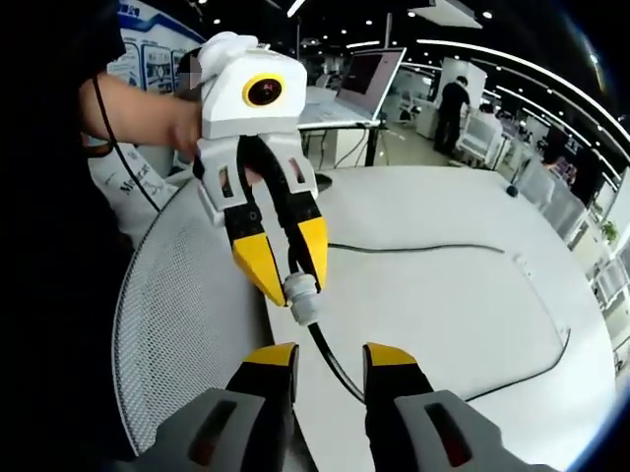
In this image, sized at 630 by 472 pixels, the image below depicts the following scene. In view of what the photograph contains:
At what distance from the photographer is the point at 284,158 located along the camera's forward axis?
0.147 meters

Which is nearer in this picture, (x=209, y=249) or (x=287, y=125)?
(x=287, y=125)

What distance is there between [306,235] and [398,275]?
24.7 centimetres

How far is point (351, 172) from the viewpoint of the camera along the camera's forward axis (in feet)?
1.842

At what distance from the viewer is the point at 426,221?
43.5 centimetres

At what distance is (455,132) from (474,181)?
2707 millimetres

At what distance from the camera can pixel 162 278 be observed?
0.173 metres

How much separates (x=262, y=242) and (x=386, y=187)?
18.54 inches

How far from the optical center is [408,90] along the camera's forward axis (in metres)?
3.253

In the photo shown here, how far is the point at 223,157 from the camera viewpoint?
124 mm

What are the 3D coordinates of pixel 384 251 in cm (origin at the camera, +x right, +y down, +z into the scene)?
(11.0, 1.3, 36.8)

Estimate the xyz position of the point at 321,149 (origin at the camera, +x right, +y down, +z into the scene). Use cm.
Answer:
(-3.0, -106.2, 218.0)

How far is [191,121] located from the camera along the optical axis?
12.5 centimetres

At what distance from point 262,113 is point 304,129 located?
1.278ft

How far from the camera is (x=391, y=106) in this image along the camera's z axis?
376.0 centimetres

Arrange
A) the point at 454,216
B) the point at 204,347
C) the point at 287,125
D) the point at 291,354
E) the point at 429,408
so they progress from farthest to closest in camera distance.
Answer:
the point at 454,216 → the point at 204,347 → the point at 287,125 → the point at 291,354 → the point at 429,408

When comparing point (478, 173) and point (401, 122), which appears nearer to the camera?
point (478, 173)

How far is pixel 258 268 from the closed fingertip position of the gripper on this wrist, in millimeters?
64

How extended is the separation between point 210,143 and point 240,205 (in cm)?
5.5

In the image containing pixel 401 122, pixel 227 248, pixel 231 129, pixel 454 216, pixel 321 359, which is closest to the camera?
pixel 231 129

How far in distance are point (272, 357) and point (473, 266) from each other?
428 millimetres

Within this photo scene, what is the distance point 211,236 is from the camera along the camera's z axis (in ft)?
0.881

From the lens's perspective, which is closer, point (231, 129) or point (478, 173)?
point (231, 129)

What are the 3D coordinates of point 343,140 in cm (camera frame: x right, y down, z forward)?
(18.0, -98.9, 180.0)

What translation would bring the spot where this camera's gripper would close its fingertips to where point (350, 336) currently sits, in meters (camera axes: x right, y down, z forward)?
(0.032, 0.064, 0.136)

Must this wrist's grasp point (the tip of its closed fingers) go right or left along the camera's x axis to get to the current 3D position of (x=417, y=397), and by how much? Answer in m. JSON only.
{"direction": "right", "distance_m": 0.026}

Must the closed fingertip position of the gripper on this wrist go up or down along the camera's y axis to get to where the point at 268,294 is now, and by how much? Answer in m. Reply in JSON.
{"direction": "up", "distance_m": 0.031}
